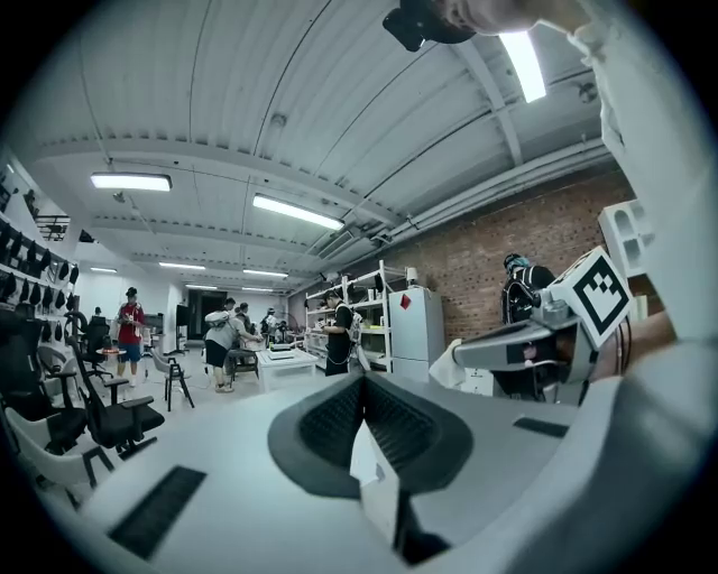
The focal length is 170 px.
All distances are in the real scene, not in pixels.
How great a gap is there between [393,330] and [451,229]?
167.3cm

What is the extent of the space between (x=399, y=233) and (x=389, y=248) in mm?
570

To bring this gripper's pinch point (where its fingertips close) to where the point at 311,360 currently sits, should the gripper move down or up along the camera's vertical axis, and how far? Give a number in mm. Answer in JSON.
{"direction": "down", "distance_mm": 722}

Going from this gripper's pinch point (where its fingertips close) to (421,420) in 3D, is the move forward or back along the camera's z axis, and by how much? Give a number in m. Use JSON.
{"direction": "back", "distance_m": 0.047}

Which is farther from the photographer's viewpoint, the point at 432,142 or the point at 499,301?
the point at 499,301

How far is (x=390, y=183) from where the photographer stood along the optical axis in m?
2.003

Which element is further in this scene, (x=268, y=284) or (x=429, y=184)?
(x=268, y=284)

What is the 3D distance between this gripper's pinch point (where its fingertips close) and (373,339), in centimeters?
271.9

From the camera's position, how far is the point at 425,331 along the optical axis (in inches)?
71.01

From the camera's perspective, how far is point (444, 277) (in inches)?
88.88

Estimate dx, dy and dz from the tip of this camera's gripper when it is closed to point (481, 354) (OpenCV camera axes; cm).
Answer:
(11.8, 1.5, 3.6)

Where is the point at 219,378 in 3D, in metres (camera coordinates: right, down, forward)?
(-2.328, 1.498, 2.135)

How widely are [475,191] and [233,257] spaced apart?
208.14 inches

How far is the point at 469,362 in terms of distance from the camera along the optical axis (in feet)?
0.511

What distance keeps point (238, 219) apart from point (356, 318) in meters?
2.608

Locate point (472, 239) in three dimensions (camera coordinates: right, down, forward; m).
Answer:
(1.507, -0.655, 1.963)

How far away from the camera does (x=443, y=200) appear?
2.304 meters

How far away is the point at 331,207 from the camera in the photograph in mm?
2440

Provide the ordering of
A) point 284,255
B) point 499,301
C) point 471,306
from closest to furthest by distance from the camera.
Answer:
point 499,301
point 471,306
point 284,255

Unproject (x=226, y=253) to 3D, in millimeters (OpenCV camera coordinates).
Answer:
(-3441, -893, 3662)

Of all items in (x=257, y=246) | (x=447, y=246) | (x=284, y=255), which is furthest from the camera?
(x=284, y=255)

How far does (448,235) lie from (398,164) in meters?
1.214

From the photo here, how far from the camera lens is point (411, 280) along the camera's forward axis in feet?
7.693

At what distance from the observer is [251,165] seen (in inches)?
53.01

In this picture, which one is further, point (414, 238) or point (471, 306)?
point (414, 238)

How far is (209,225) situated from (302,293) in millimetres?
3244

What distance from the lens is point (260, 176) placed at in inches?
58.15
